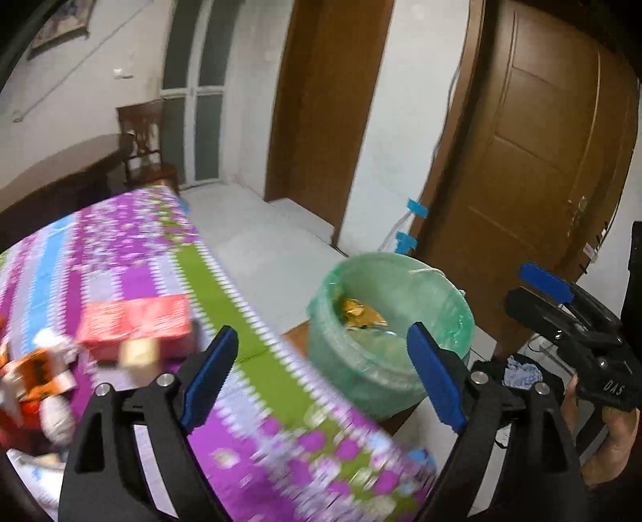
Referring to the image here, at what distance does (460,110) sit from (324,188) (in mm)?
1202

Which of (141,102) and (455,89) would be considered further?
(141,102)

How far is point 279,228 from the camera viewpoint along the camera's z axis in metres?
1.777

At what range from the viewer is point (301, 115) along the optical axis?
170.4cm

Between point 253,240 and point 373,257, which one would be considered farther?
point 253,240

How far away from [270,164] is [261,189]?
0.280 metres

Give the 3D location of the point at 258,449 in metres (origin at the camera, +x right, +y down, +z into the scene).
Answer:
(-0.049, 0.138, 0.143)

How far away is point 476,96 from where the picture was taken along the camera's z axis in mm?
818

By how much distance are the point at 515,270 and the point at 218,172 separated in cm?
259.1

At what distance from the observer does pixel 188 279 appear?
0.272 meters

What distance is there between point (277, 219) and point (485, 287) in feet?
5.052

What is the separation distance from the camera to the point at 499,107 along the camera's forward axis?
78.7 centimetres

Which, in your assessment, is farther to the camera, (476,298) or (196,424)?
(476,298)

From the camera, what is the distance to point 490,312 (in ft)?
3.988

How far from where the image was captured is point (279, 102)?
1551mm

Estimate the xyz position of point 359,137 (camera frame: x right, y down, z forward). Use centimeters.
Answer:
(20.5, -71.7, 123.1)

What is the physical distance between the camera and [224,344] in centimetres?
9.5

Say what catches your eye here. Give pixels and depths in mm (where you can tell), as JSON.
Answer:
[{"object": "green bag", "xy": [435, 305], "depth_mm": 404}, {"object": "red box", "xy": [134, 323], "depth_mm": 166}, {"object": "gold wrapper", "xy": [359, 311], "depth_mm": 397}, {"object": "small tan block", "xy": [138, 355], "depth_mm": 136}, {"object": "orange packet", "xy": [34, 371]}]
